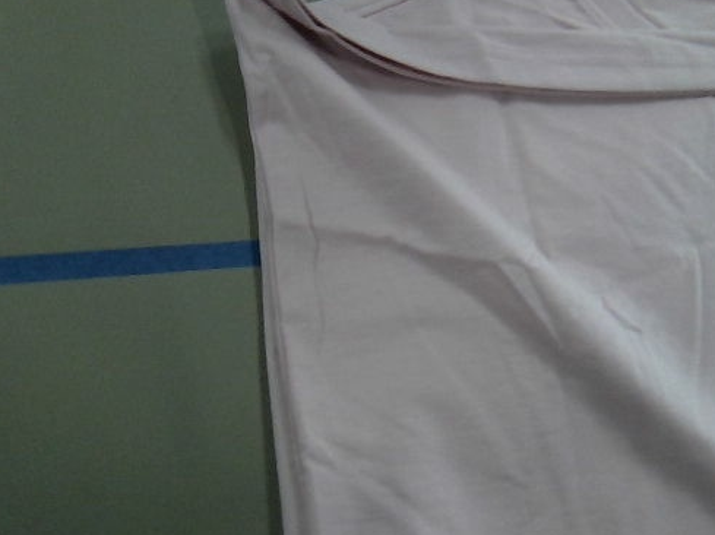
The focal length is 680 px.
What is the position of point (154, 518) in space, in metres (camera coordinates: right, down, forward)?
(-0.062, 0.076, 0.209)

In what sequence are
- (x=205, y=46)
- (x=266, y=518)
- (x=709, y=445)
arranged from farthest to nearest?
(x=205, y=46) → (x=709, y=445) → (x=266, y=518)

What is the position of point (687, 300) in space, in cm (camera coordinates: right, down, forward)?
(12.9, 1.3, 26.1)

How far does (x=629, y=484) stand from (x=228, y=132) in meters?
0.192

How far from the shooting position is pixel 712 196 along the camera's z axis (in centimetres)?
27.9

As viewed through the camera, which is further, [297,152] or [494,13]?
[494,13]

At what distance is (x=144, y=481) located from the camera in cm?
21.3

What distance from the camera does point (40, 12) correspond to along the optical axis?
264 mm

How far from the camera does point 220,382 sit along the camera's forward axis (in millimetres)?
226

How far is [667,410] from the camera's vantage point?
24.3 cm

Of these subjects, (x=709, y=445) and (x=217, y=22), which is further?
(x=217, y=22)

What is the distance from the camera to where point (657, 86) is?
0.965 feet

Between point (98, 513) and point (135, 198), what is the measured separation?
10.5cm

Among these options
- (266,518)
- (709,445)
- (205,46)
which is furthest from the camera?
(205,46)

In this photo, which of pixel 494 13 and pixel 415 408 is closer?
pixel 415 408

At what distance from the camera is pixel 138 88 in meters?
0.259

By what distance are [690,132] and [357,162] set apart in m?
0.149

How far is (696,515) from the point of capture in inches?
9.10

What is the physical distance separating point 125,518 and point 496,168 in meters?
0.180

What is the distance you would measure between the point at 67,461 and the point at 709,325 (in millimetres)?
233

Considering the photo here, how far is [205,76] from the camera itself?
26.5 centimetres

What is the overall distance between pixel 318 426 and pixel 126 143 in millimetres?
123

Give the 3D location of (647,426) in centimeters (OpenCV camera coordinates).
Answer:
(10.4, 5.7, 24.0)
